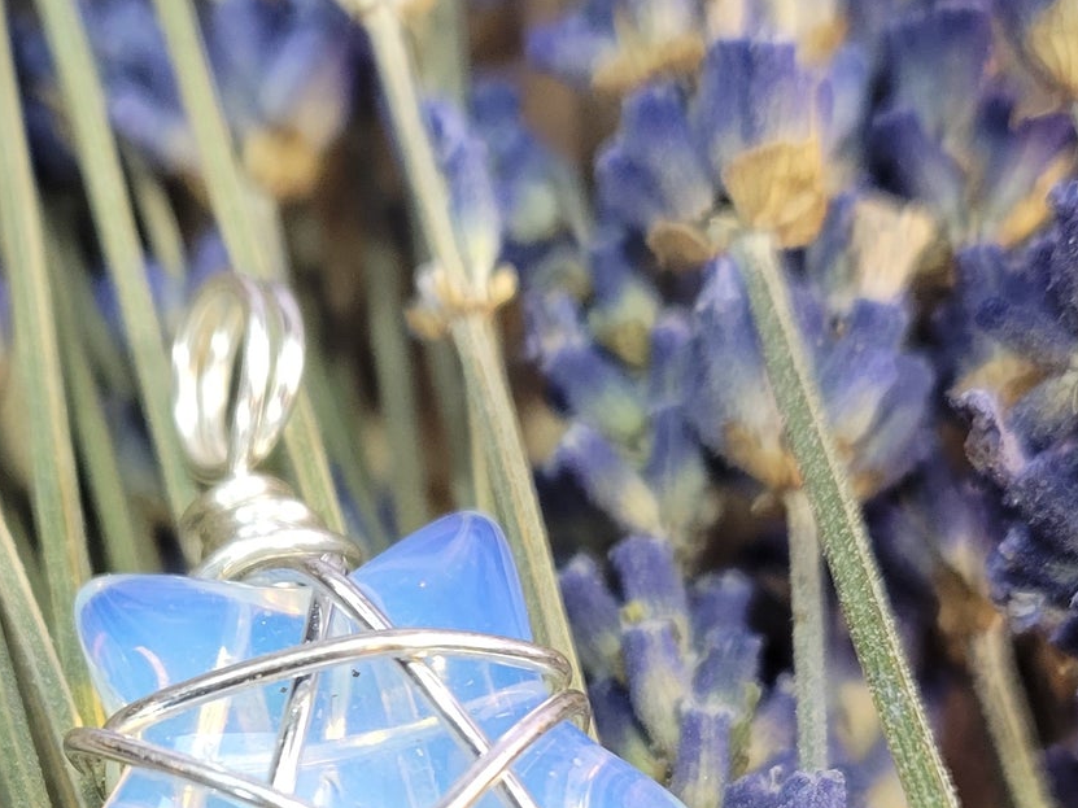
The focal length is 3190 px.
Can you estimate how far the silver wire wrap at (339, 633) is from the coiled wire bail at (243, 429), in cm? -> Around 1.1 cm.
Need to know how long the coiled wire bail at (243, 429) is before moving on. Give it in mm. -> I'd say 10 mm.
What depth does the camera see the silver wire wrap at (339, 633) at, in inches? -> Somewhere near 4.1 in.
